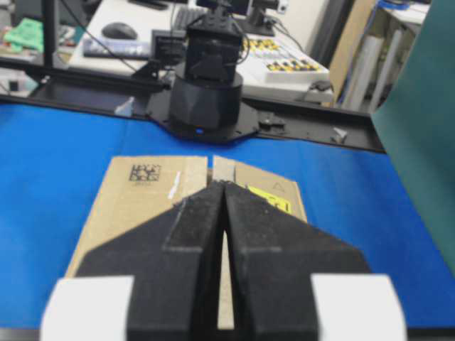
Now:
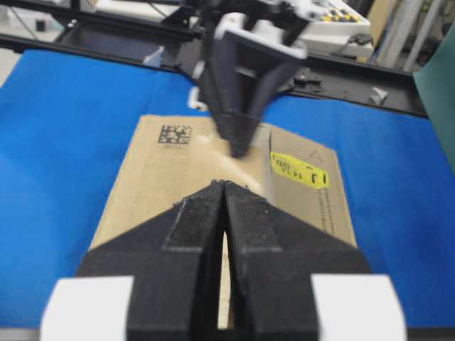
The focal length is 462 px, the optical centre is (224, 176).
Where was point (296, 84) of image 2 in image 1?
[261, 128]
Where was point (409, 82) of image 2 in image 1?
[368, 123]
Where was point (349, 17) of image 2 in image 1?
[309, 66]
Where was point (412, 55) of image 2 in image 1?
[374, 100]
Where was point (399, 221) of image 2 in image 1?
[363, 248]
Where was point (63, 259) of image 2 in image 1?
[38, 299]
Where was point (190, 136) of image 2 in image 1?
[160, 174]
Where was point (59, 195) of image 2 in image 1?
[33, 238]
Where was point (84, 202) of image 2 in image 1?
[58, 244]
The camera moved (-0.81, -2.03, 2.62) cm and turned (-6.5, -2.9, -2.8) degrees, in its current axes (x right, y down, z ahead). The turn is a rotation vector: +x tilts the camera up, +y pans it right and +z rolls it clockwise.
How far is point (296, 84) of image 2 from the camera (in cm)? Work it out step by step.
Match in image 1: (261, 128)
Lens distortion: small
Without the rotation = (261, 128) rotated by (6.5, 2.9, 2.8) degrees = (289, 76)
Parallax in y = 76 - 84 = -8 px, too small to triangulate
Depth by eye ≈ 85.2 cm
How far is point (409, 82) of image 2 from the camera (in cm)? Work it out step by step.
Match in image 1: (368, 123)
Lens distortion: small
Without the rotation = (368, 123) rotated by (6.5, 2.9, 2.8) degrees = (401, 76)
Parallax in x = 401 - 409 = -8 px, too small to triangulate
Depth by eye ≈ 94.7 cm
